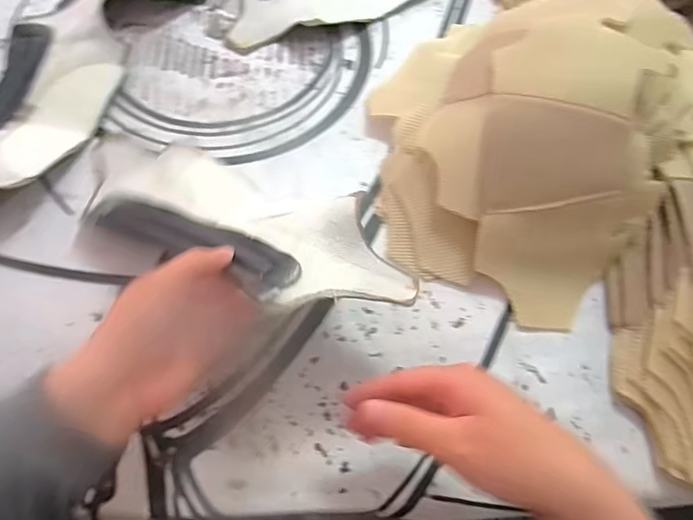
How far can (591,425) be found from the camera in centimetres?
41.7

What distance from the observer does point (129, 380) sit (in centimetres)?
28.4

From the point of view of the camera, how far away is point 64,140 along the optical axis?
1.546 feet

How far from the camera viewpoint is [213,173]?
0.47m

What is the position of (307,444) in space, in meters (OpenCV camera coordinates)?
(-0.031, 0.144, 0.386)

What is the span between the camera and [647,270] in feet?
1.50

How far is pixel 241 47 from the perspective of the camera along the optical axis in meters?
0.56

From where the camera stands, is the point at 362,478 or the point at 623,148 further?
the point at 623,148

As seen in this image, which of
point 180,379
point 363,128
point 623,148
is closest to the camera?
point 180,379

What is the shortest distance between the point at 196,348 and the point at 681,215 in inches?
17.21

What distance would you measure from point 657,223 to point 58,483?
521 mm

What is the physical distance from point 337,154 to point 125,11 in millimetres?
324

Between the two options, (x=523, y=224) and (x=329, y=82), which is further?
(x=329, y=82)

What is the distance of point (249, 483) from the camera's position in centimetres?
37.0

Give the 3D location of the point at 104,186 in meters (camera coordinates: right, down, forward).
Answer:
(-0.231, -0.070, 0.447)

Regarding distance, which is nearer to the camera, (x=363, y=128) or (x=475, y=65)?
(x=475, y=65)

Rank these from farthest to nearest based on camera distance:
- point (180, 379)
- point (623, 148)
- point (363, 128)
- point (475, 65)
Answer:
point (363, 128)
point (475, 65)
point (623, 148)
point (180, 379)

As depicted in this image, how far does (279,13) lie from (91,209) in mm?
336

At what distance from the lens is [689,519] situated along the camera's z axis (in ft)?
4.30

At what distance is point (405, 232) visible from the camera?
46.9 centimetres

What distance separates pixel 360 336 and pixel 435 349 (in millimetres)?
67

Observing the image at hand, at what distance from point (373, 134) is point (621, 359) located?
0.32 metres

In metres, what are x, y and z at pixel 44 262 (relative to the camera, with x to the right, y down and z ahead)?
(-0.278, 0.002, 0.433)
